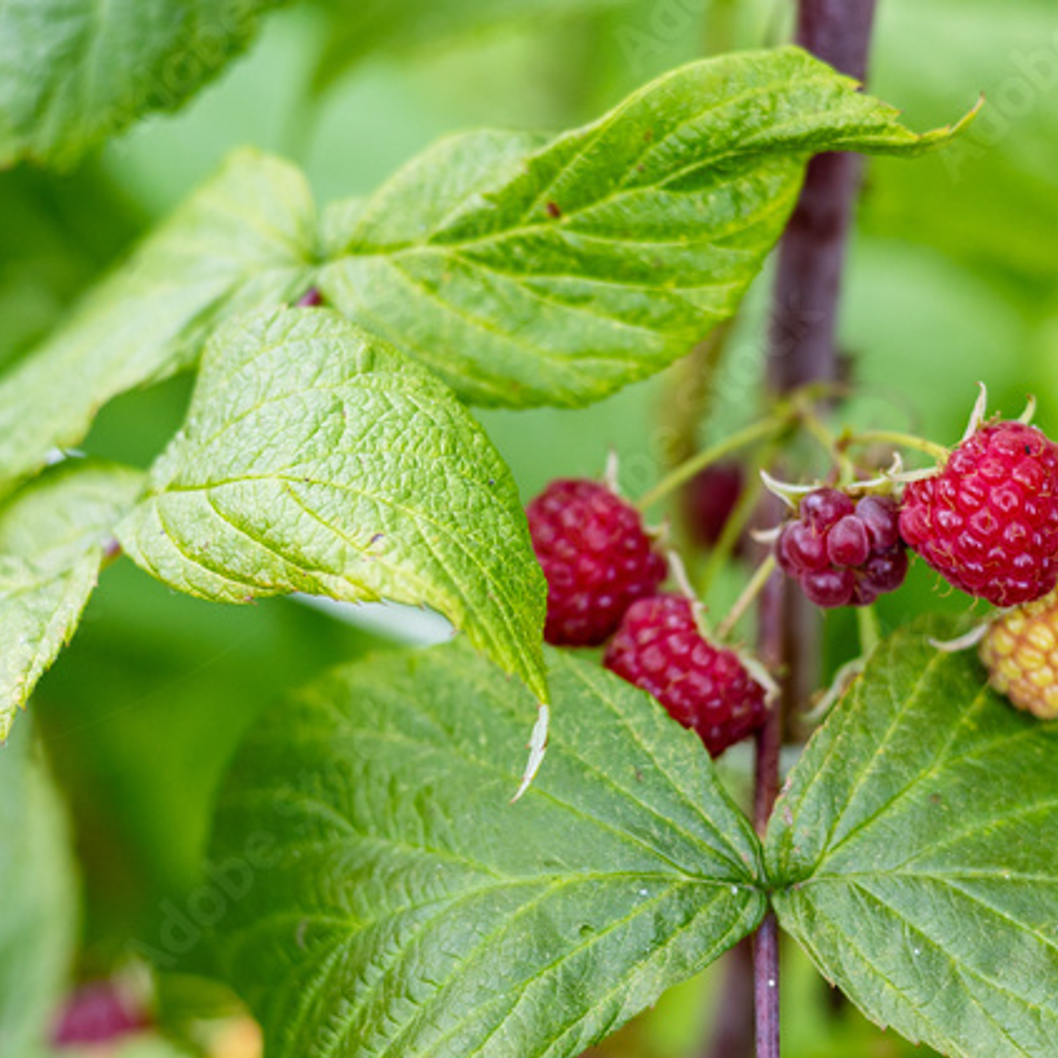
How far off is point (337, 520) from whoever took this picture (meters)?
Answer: 0.217 m
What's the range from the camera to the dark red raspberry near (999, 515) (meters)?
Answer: 0.236 m
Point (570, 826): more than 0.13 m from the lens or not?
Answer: Yes
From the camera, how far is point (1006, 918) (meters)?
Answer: 0.242 m
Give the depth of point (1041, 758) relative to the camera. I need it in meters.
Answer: 0.255 m
